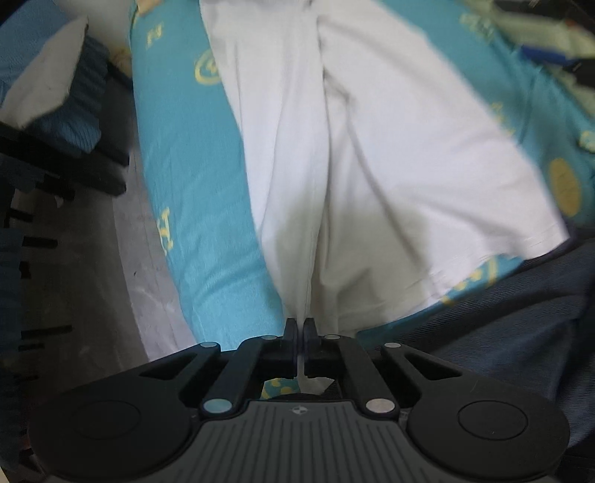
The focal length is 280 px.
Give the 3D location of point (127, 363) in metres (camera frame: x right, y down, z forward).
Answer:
(-0.551, 0.334, 0.707)

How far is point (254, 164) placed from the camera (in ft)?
0.763

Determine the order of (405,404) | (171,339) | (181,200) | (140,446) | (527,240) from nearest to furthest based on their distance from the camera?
(140,446)
(405,404)
(527,240)
(181,200)
(171,339)

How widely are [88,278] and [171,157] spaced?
0.754m

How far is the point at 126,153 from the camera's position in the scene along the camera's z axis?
0.714 metres

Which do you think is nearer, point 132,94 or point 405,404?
point 405,404

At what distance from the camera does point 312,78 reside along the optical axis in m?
0.228

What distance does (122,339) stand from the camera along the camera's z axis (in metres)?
0.707

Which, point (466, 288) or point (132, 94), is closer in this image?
point (466, 288)

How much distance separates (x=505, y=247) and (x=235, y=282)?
9.79 inches

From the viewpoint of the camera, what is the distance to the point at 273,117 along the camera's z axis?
23.5 cm

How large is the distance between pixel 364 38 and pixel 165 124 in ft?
0.827

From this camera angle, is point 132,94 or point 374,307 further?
point 132,94

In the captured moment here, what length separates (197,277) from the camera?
0.261 meters

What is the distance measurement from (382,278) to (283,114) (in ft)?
0.552

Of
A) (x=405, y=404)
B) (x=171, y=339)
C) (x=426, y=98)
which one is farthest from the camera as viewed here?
(x=171, y=339)

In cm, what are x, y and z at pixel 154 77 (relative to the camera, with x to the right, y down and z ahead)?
(-20.9, -26.0, 29.0)

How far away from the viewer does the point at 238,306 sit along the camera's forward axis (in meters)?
0.248

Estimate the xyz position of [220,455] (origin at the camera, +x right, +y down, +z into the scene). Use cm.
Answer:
(-1.6, 3.9, 4.3)

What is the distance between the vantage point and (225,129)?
0.257m

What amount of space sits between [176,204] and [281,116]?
141 millimetres

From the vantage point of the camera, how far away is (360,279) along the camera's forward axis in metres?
0.222

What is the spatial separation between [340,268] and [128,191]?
2.578 ft
